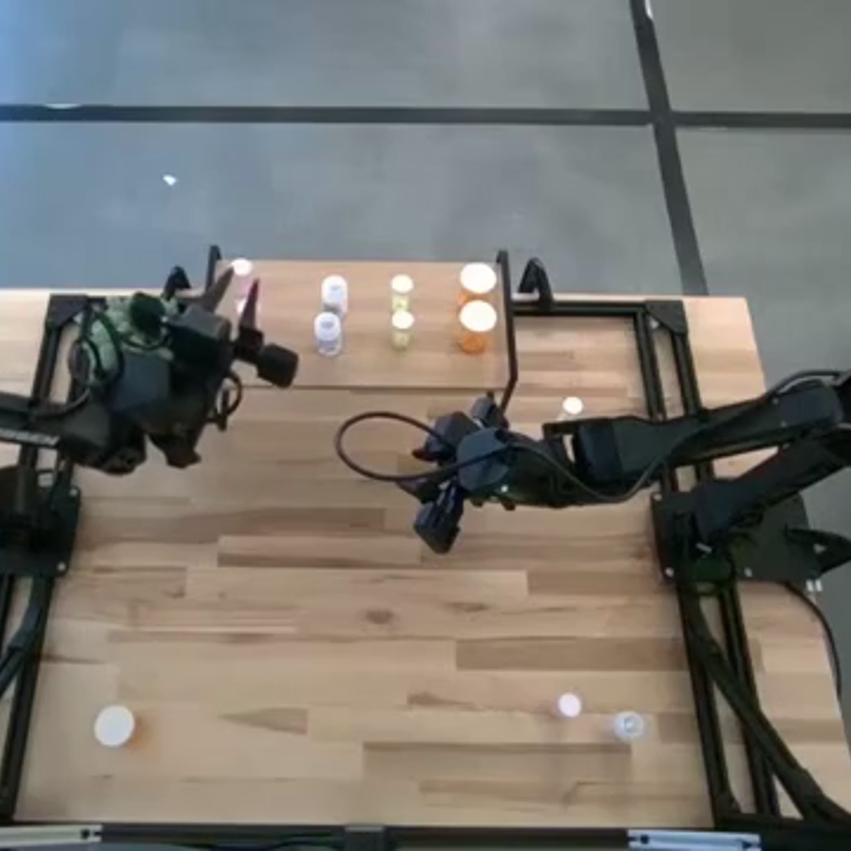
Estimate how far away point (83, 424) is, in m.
0.768
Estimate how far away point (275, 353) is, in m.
0.802
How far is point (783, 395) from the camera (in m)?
0.670
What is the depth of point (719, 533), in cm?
89.5
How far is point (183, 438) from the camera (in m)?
0.782
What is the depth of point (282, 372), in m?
0.805
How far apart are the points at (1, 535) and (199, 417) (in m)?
0.327
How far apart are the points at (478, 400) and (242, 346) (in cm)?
27.2
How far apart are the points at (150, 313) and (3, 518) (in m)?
0.319
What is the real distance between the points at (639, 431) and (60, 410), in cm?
56.7
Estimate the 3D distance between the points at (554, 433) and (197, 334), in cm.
36.4
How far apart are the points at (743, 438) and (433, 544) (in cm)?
31.4
